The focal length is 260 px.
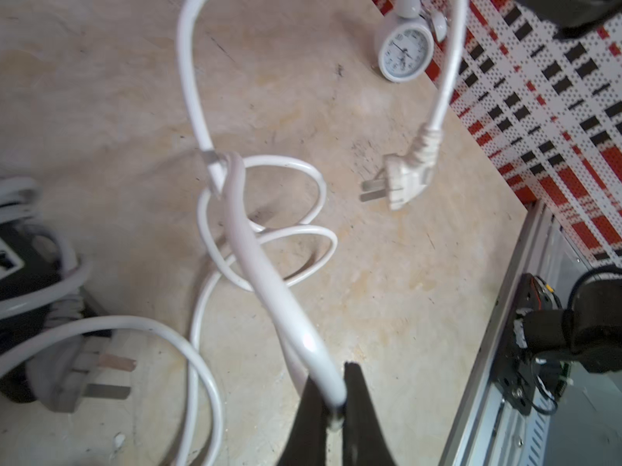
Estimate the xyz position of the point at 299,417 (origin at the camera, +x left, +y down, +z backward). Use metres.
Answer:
(0.002, 0.046, -0.071)

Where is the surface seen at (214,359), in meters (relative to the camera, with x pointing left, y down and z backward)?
(0.076, 0.096, -0.220)

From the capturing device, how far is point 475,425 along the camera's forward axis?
0.295 meters

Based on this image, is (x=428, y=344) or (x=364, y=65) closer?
(x=428, y=344)

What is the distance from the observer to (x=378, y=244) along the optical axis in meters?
0.319

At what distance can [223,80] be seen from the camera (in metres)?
0.303

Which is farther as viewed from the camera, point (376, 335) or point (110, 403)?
point (376, 335)

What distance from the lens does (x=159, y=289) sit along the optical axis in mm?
221

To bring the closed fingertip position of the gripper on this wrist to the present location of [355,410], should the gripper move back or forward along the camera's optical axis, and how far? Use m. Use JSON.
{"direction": "back", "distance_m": 0.025}

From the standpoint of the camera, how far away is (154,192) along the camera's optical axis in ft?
0.790

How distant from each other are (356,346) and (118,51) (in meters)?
0.358

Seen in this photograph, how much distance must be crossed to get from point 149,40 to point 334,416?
1.166 feet

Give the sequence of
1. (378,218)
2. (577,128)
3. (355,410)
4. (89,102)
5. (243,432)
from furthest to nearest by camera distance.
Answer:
(577,128)
(378,218)
(89,102)
(243,432)
(355,410)

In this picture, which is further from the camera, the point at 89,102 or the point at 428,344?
the point at 428,344

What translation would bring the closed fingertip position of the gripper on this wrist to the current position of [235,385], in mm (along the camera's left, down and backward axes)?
(69, 66, -125)

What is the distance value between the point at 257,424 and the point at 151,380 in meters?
0.087

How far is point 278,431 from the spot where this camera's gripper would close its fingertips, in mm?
167

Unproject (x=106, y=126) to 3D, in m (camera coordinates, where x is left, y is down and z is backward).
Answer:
(0.175, -0.086, -0.242)

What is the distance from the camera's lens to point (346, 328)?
0.271 metres

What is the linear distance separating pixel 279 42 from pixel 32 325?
36.5cm

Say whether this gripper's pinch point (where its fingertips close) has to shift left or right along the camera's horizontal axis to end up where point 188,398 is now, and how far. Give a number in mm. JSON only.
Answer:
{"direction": "left", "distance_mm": 98}

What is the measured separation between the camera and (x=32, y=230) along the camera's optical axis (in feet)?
0.565

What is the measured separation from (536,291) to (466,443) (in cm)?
26.0

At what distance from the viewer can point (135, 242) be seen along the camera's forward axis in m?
0.224

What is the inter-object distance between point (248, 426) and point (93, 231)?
0.187 meters

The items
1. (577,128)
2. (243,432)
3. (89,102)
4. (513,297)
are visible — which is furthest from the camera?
(577,128)

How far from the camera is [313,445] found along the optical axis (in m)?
0.061
